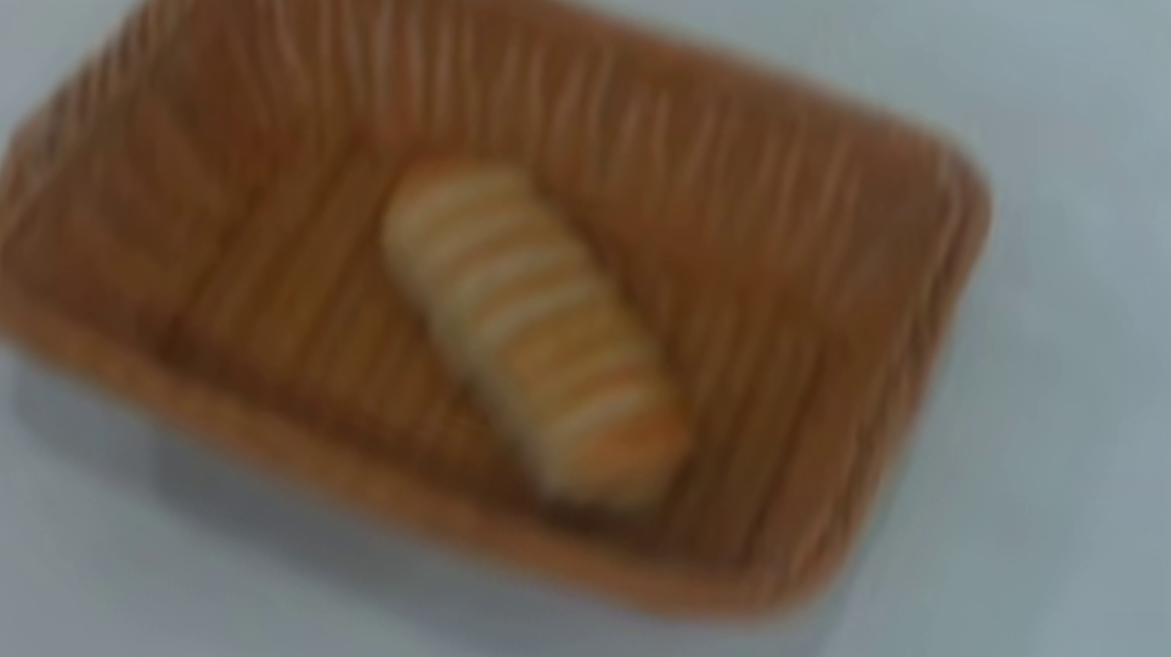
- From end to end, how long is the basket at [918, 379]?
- ~29.3 centimeters
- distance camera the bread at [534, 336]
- ~61.5 centimeters
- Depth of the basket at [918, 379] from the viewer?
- ~58.0 centimeters
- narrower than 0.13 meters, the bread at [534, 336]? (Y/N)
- Y
